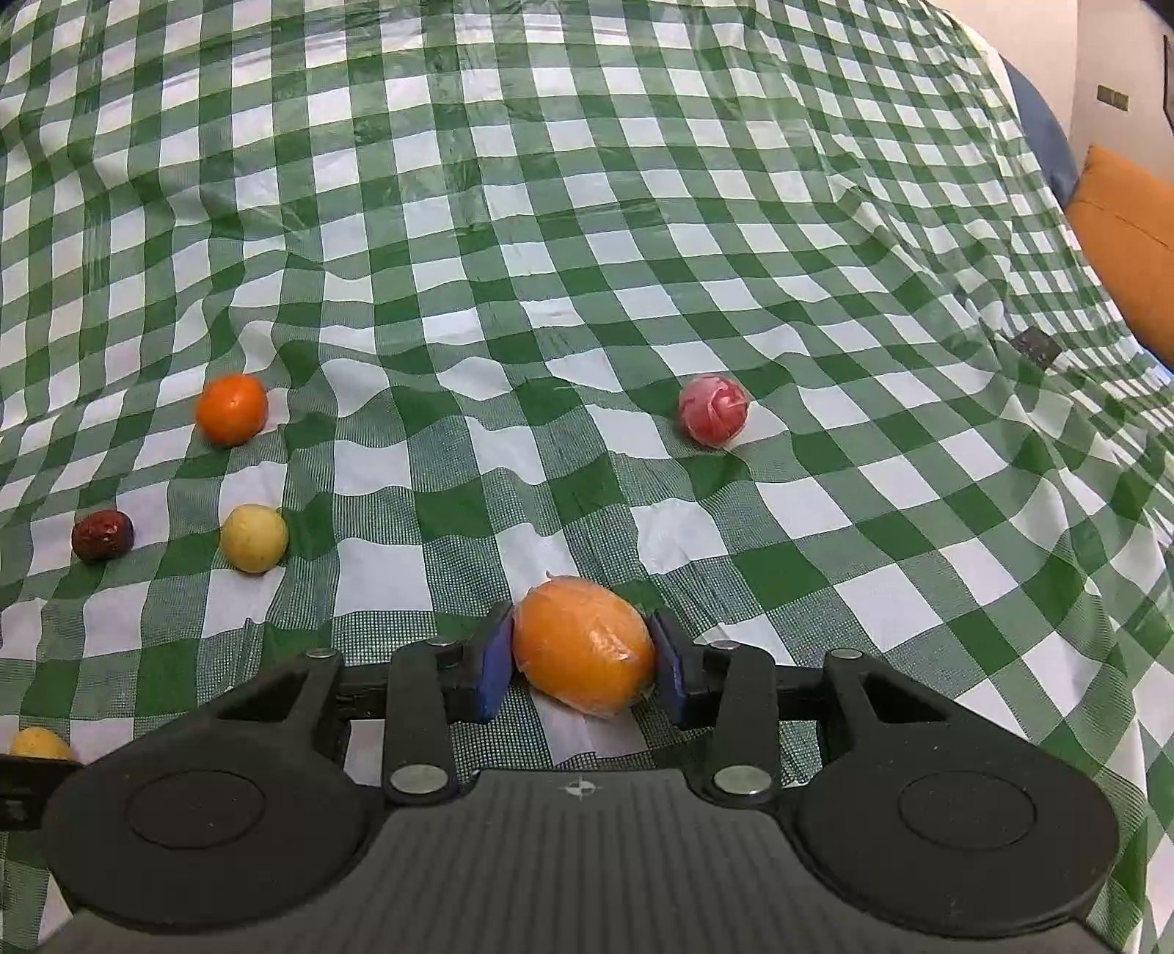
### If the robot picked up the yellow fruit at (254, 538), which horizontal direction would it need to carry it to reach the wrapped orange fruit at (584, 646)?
right

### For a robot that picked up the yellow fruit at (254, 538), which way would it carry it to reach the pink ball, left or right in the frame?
right

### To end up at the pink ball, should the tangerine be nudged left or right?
right

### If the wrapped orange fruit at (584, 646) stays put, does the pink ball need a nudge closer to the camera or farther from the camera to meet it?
closer

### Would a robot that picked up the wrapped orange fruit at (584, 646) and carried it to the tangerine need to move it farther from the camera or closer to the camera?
farther

